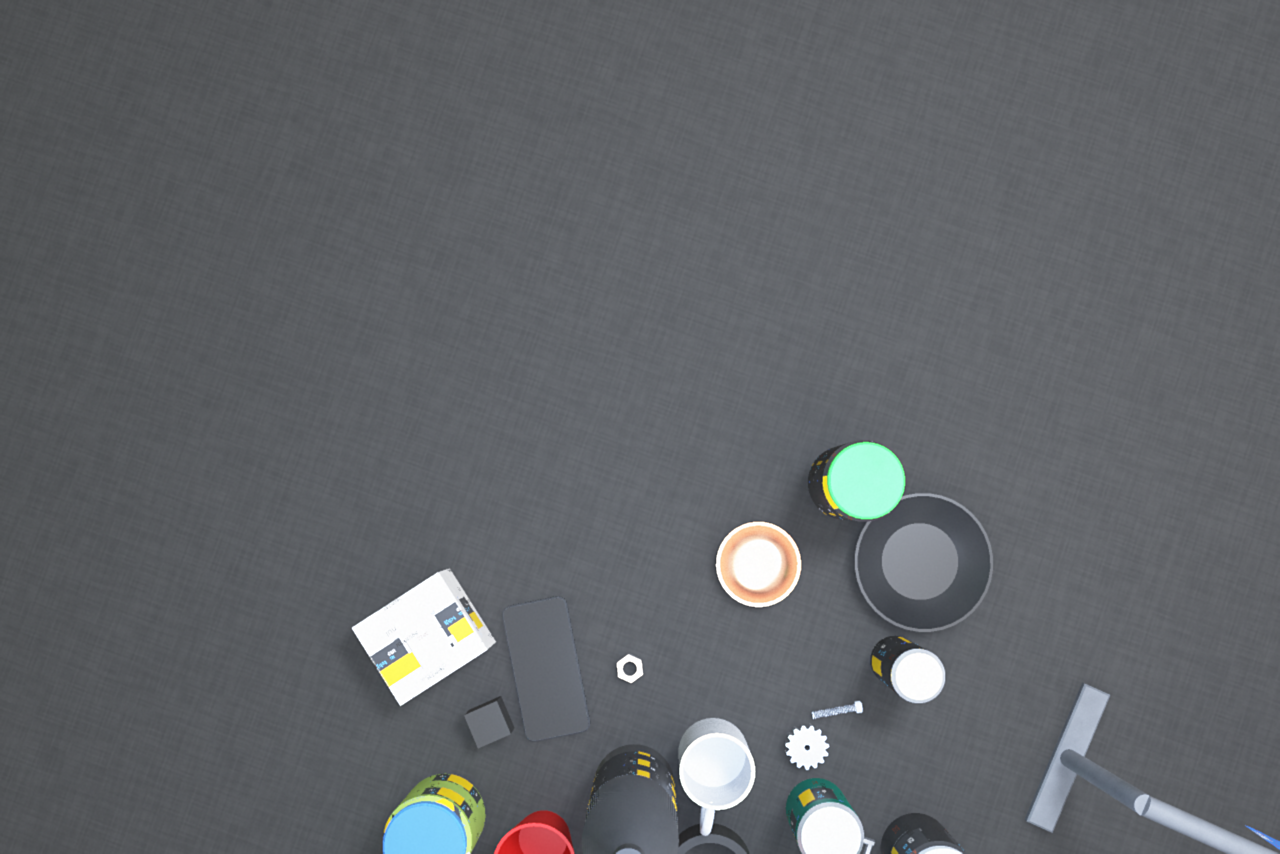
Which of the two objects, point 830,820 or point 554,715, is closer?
point 830,820

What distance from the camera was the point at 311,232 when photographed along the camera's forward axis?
56.63 inches

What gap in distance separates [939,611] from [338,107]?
2.841 ft

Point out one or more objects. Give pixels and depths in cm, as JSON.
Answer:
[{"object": "can", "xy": [823, 819], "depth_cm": 127.5}, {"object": "nut", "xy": [623, 673], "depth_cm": 139.3}]

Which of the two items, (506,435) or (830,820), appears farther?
(506,435)

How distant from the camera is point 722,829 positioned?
1377 millimetres

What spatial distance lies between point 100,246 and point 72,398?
0.17 metres

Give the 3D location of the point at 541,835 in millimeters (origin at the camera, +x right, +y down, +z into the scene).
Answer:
(-106, 441, 1394)

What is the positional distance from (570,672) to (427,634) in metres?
0.17

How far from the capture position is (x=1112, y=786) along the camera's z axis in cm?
122.9

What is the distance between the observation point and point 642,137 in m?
1.44

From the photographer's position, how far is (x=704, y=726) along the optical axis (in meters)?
1.36

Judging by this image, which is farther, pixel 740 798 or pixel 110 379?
pixel 110 379

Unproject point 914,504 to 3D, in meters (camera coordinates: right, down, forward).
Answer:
(0.297, 0.084, 1.396)

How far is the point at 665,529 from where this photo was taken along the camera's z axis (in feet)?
4.64

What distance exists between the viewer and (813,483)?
1359 millimetres

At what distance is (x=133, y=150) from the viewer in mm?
1446

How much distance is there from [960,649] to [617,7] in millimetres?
806
